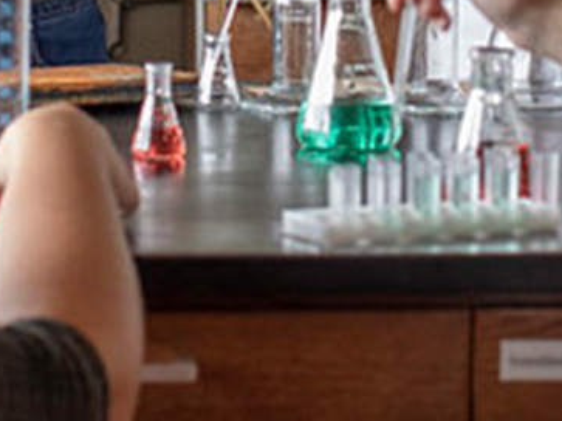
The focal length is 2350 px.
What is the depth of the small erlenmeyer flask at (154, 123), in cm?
204.9
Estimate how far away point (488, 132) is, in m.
1.910
